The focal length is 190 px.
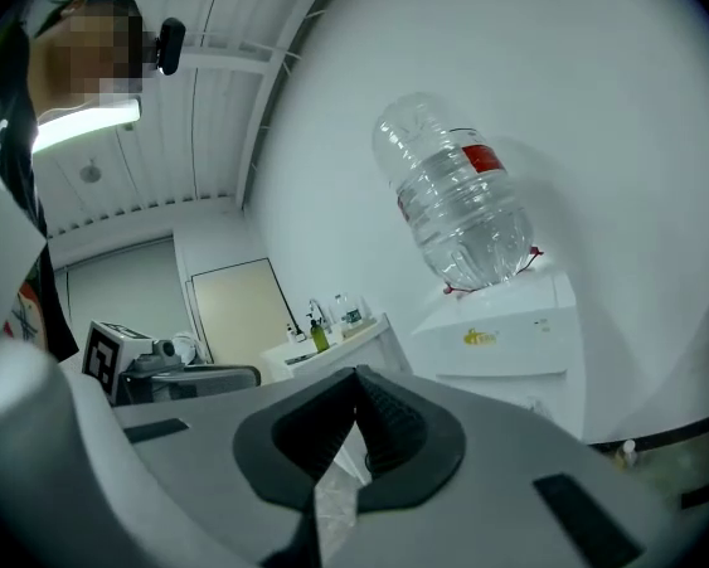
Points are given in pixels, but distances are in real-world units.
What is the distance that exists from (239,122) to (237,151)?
0.339 meters

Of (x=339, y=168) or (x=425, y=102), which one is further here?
(x=339, y=168)

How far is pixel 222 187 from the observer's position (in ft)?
6.143

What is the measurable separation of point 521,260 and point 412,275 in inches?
17.96

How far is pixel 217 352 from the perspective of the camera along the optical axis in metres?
1.392

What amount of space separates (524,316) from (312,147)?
50.30 inches

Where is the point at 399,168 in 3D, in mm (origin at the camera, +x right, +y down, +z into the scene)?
(102, -260, 377)

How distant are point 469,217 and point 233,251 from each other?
2214mm

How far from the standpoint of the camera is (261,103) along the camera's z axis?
1.092 m

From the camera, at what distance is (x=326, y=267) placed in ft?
3.807

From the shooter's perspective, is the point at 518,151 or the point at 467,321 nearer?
the point at 467,321

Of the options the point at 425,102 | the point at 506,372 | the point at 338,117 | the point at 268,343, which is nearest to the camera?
the point at 506,372

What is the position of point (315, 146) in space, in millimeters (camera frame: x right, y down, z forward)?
(-238, -823, 970)

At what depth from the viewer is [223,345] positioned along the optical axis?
143.5cm

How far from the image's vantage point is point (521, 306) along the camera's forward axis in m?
0.216

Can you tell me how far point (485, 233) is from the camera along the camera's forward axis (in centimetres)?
29.2

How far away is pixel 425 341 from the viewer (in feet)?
1.186

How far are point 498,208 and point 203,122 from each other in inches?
89.40

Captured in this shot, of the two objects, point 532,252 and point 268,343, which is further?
point 268,343

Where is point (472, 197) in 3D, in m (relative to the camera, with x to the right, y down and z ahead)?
(0.214, -0.154, 0.289)

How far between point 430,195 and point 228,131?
213.6 centimetres

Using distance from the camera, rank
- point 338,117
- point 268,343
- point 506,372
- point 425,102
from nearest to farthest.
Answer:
point 506,372, point 425,102, point 338,117, point 268,343

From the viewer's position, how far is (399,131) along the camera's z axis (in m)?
0.349
